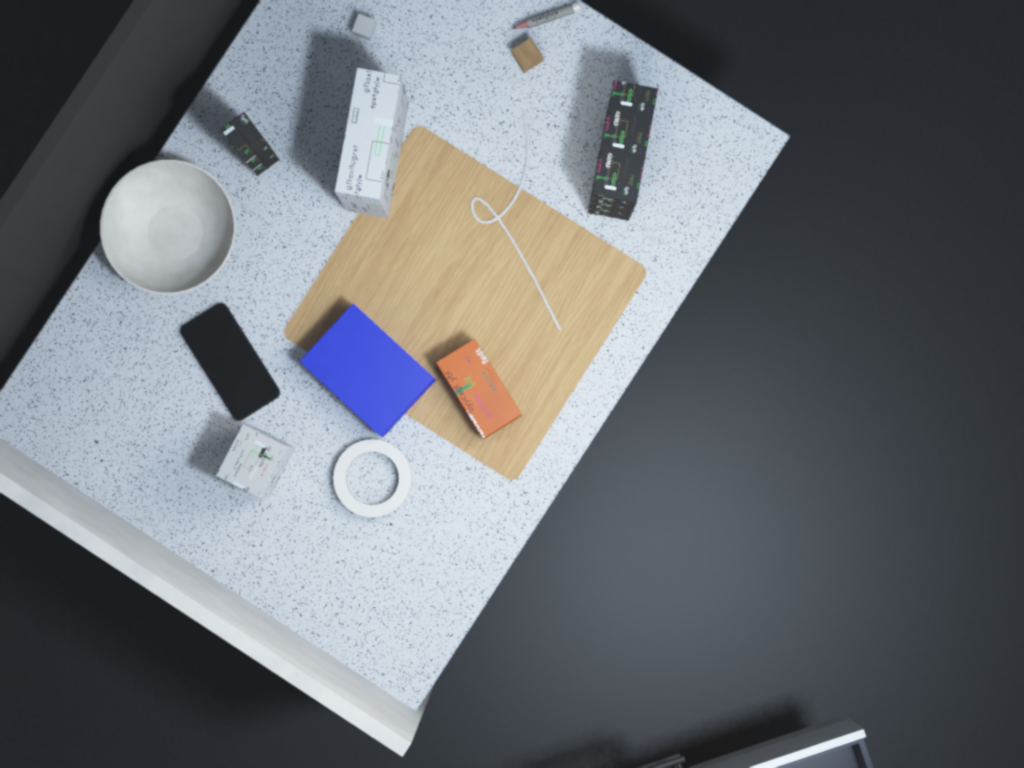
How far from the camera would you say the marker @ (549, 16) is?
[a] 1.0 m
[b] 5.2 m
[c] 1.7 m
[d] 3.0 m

[d] 3.0 m

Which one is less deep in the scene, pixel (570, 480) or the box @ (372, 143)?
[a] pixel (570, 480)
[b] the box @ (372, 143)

[b] the box @ (372, 143)

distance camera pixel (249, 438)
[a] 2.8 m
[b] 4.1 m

[a] 2.8 m

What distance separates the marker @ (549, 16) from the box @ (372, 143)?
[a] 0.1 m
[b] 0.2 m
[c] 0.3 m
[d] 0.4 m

[d] 0.4 m

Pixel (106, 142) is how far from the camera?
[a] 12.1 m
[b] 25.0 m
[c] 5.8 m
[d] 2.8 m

[d] 2.8 m

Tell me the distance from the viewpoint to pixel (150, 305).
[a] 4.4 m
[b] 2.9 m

[b] 2.9 m

